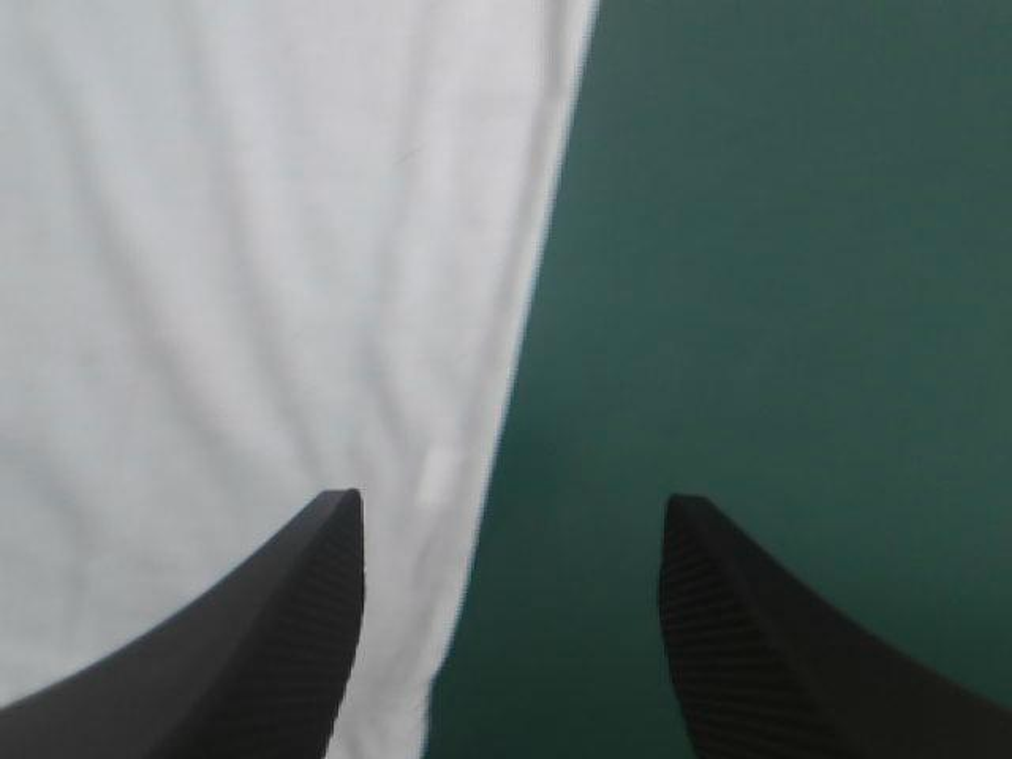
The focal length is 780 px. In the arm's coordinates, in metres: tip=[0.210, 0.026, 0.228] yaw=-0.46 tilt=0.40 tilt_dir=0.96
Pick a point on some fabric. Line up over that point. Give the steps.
Fabric: at (275, 206)
Going straight down, the gripper lands at: (478, 449)
Gap right in the image ≈ -0.069 m
Gap up in the image ≈ 0.082 m
Image right, in the arm's axes = (cos(yaw), sin(yaw)) = (cos(-0.46), sin(-0.46)) = (0.896, -0.444)
Image up, in the arm's axes = (-sin(yaw), cos(yaw)) = (0.444, 0.896)
Move = gap right × image right + gap up × image up = -0.069 × (0.896, -0.444) + 0.082 × (0.444, 0.896) = (-0.025, 0.104) m
New position = tip + move = (0.210, 0.026) + (-0.025, 0.104) = (0.185, 0.130) m
Length of the move = √((-0.025)² + 0.104²) = 0.107 m
Lined up to begin with (within 0.02 m)? 0.107 ≥ 0.02, so no
